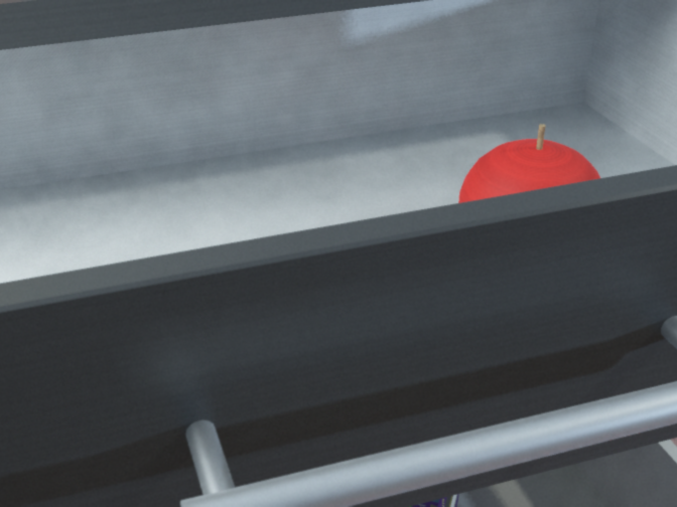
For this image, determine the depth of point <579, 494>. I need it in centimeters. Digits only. 62.1
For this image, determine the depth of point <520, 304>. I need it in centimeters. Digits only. 26.2
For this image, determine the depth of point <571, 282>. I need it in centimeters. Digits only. 26.4
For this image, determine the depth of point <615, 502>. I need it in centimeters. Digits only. 60.6
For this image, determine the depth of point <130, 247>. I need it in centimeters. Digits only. 41.9
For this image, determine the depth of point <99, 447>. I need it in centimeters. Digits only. 23.9
